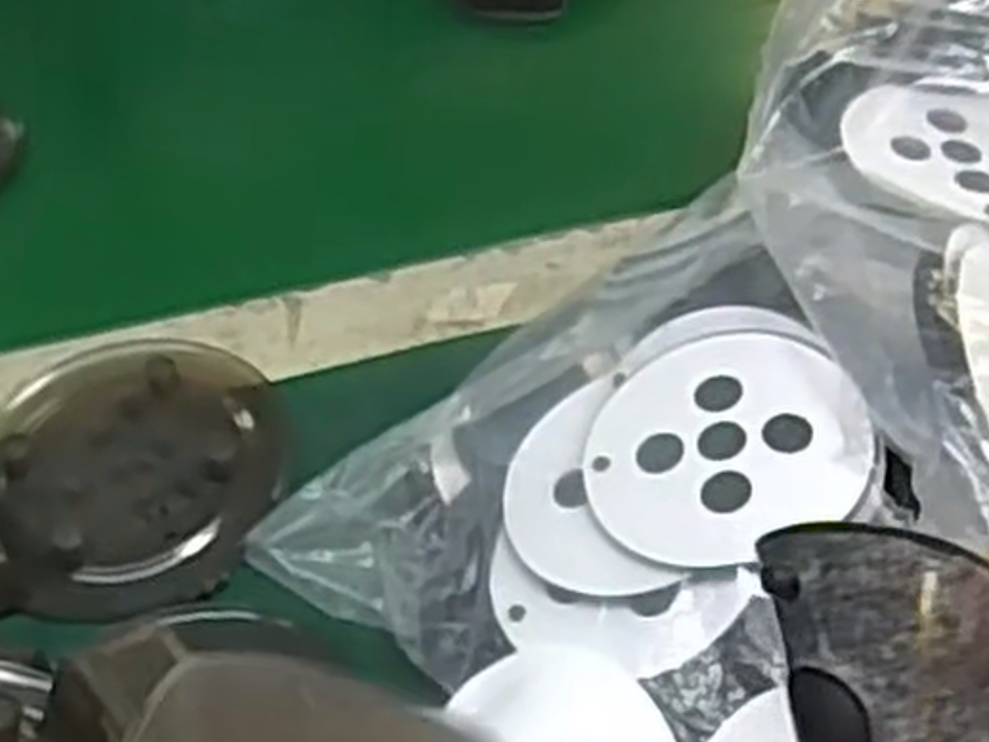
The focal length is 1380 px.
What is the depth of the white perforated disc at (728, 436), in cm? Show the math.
Opposite edges: (583, 452), (875, 452)
Real size: about 6.3 cm
Apparent size = 875 - 583 = 292 px
Depth = focal length * real size / apparent size = 1380 * 6.3 / 292 = 29.8 cm
